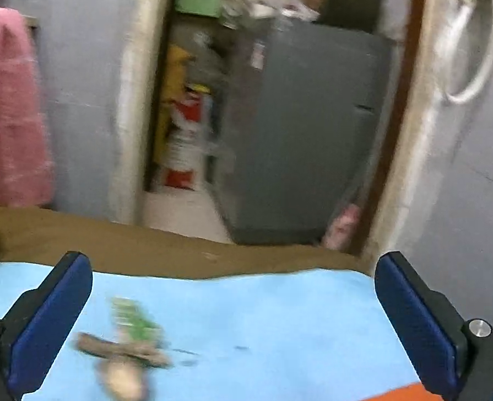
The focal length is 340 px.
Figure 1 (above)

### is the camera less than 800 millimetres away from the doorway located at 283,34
No.

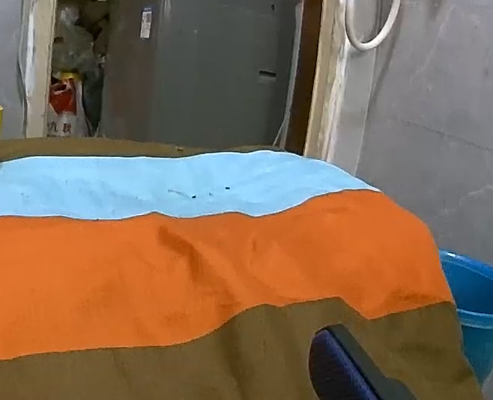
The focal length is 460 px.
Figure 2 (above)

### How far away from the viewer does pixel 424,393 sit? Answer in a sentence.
The depth of pixel 424,393 is 213 millimetres.

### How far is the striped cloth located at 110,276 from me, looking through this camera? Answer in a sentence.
The striped cloth located at 110,276 sits 250 millimetres from the camera.

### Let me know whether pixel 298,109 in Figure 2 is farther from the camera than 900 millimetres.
Yes.

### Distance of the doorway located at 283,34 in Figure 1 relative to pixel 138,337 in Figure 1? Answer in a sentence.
The 3D distance between pixel 138,337 in Figure 1 and the doorway located at 283,34 in Figure 1 comes to 997 millimetres.

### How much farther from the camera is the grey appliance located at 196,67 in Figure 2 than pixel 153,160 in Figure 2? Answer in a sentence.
The camera's distance to the grey appliance located at 196,67 in Figure 2 is greater than its distance to pixel 153,160 in Figure 2 by 856 millimetres.

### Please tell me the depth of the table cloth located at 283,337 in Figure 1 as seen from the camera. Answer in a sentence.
The camera sees the table cloth located at 283,337 in Figure 1 at a depth of 259 millimetres.

